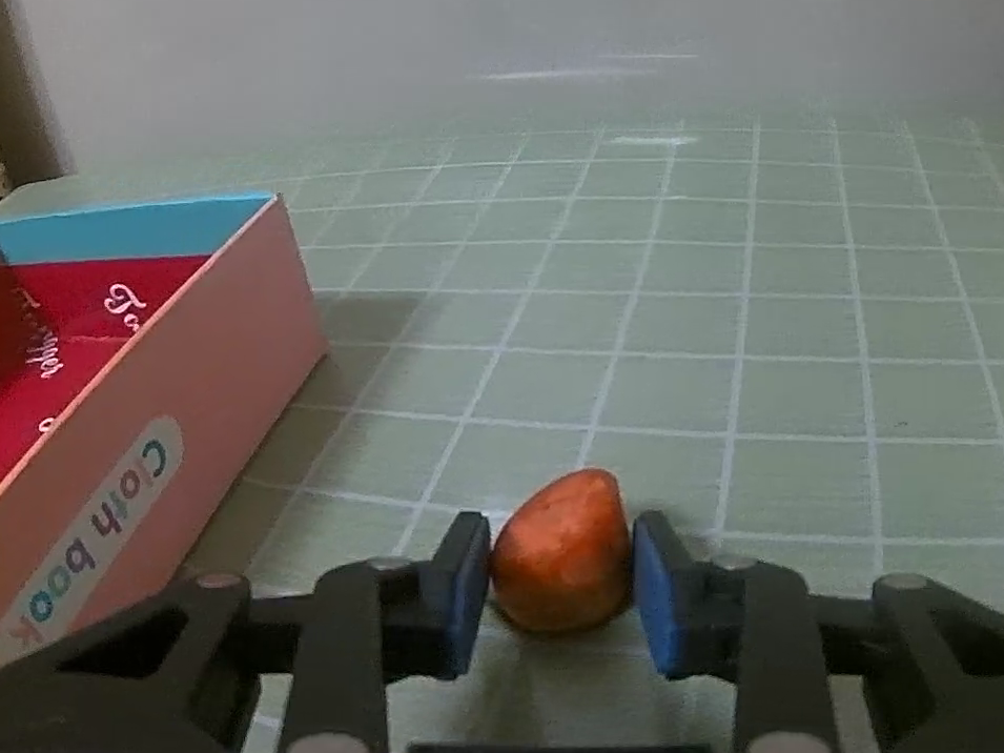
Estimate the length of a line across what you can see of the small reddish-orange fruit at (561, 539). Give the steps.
Real span: about 3.1 cm
Edges: (561, 476), (561, 636)
Span in the image = 636 - 476 = 160 px
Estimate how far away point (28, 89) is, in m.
0.559
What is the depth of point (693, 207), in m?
0.311
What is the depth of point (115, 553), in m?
0.158
